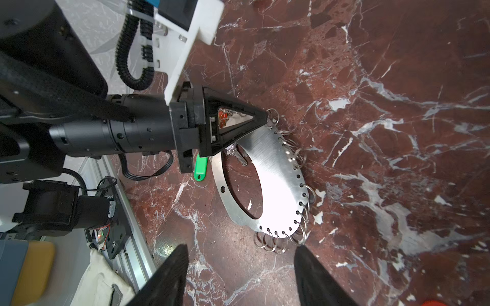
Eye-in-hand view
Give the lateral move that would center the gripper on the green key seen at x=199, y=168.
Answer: Estimate: 60 millimeters to the left.
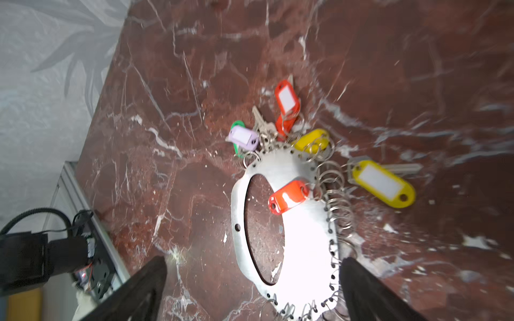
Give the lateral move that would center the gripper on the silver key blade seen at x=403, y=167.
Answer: Estimate: 131 millimeters to the right.
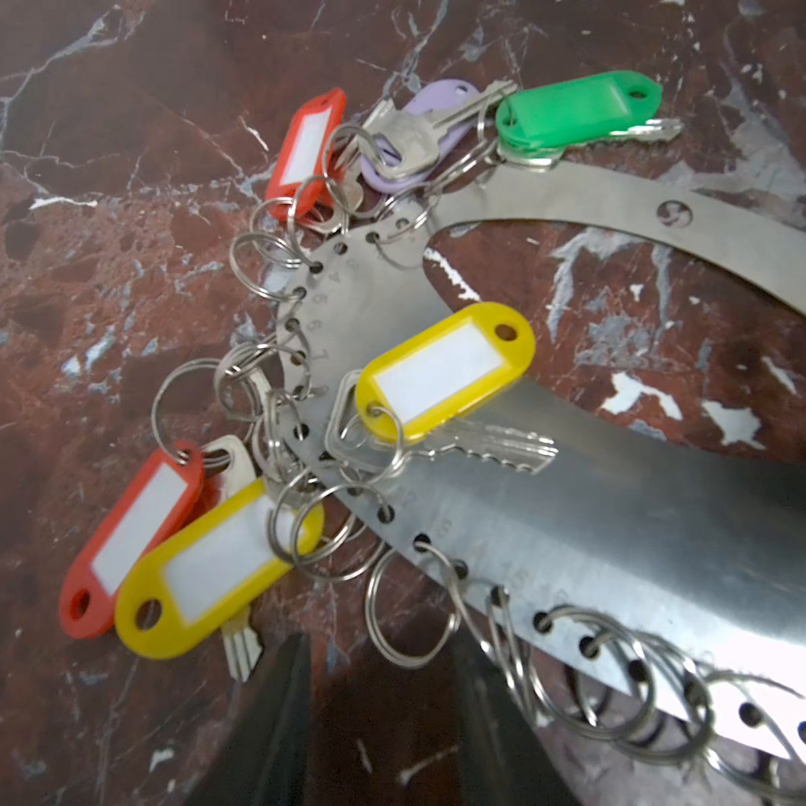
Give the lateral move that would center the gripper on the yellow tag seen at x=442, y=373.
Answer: Estimate: 16 millimeters to the right.
